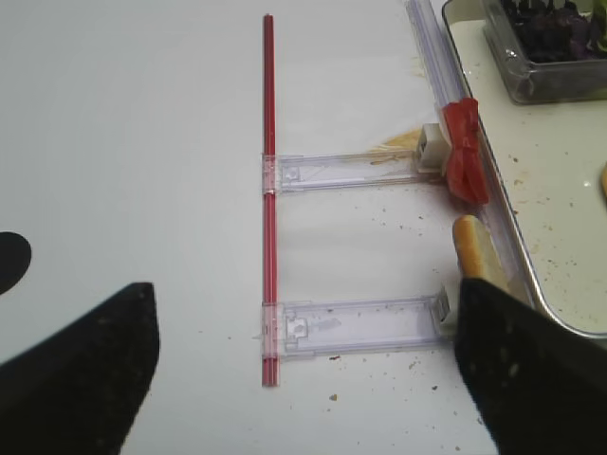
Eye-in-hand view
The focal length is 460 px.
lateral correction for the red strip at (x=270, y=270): left
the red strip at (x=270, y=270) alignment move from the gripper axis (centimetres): 2.5 left, 10.7 down
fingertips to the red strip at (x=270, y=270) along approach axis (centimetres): 21.2
